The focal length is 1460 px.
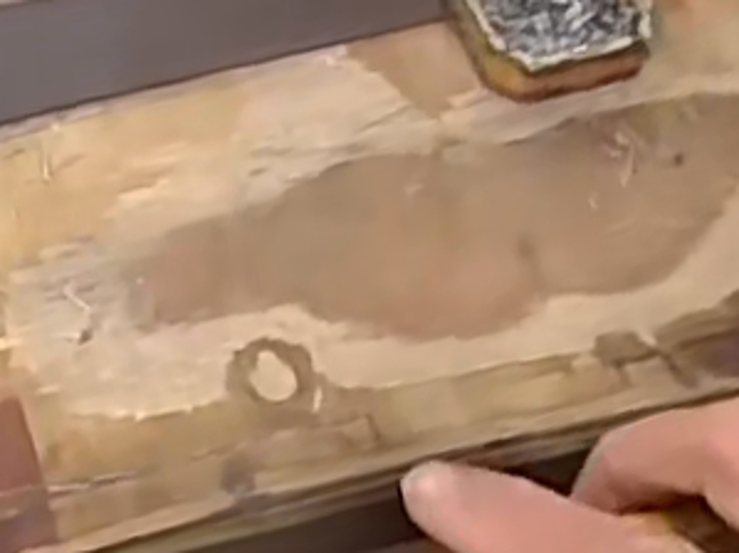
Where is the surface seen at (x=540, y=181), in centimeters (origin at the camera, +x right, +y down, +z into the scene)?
(5.6, -3.1, 48.3)

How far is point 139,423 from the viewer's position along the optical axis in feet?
1.409

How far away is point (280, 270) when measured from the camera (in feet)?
1.524

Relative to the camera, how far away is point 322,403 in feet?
1.420

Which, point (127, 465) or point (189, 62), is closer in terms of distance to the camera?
point (127, 465)

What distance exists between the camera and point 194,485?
0.418 meters

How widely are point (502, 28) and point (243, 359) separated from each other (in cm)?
14.7

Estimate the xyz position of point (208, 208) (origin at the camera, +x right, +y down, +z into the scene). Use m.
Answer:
(-0.052, -0.022, 0.477)

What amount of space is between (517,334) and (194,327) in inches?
3.92

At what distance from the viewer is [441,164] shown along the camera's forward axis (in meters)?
0.488

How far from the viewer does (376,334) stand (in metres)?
0.449

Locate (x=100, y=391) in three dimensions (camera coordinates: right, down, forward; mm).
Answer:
(-81, 34, 435)

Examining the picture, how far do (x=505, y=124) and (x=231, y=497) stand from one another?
0.163 metres

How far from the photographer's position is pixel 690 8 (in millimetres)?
526

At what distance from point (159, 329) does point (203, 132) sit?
3.08 inches

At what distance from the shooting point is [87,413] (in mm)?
430

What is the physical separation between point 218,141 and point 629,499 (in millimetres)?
252

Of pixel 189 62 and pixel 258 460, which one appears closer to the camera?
pixel 258 460

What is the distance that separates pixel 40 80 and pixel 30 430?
5.28 inches

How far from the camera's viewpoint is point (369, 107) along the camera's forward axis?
0.498 m
